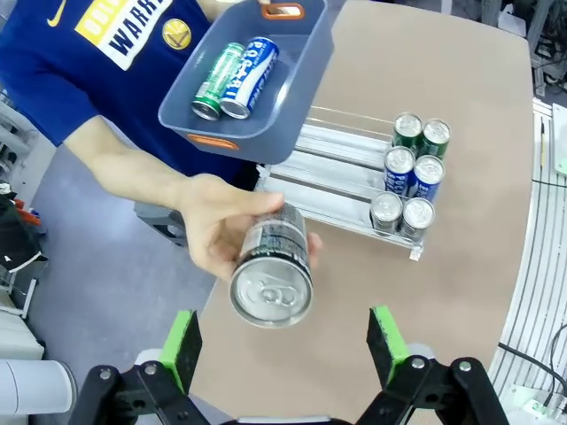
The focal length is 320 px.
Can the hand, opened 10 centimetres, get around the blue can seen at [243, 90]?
yes
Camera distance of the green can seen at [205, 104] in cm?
45.3 centimetres
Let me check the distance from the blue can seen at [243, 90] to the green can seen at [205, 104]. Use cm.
6.2 centimetres
